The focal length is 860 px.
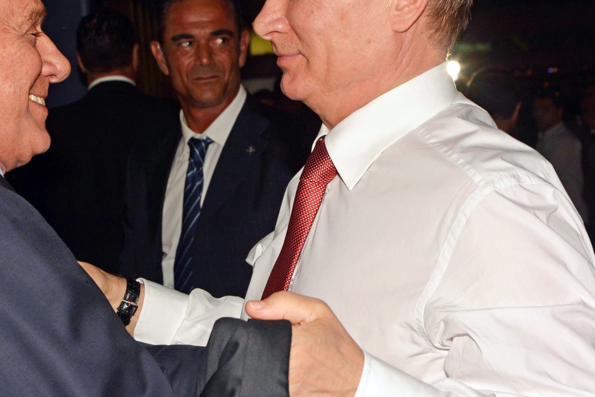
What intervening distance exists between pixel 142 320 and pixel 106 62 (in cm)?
247

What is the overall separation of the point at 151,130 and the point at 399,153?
259 cm

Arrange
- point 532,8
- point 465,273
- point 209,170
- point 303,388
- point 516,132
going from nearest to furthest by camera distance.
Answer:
point 303,388 < point 465,273 < point 209,170 < point 516,132 < point 532,8

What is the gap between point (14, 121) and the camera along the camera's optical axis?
4.86 ft

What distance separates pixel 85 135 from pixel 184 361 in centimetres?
251

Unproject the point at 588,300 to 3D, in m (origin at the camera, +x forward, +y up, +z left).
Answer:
(1.24, -0.14, -0.41)

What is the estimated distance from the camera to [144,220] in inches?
133

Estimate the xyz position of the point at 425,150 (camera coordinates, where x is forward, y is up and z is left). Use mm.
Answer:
(1485, 82, -219)

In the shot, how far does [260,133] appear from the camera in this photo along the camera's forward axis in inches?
124

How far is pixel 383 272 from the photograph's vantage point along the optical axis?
141cm

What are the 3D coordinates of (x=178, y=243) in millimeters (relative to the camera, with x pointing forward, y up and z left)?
(3228, -171, 451)

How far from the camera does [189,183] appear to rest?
3264mm

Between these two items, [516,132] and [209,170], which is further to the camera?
[516,132]

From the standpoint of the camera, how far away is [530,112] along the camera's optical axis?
6.81 metres

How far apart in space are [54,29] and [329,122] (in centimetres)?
377

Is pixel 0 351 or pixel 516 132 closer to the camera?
pixel 0 351

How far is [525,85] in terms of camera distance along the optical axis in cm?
803

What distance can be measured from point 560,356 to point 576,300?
0.30 feet

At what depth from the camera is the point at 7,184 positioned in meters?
1.41

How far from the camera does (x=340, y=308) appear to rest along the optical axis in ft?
4.77

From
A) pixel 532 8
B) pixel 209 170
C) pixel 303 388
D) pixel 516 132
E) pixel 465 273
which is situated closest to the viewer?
pixel 303 388

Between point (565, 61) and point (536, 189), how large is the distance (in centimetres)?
2716

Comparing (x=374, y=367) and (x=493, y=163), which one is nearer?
(x=374, y=367)
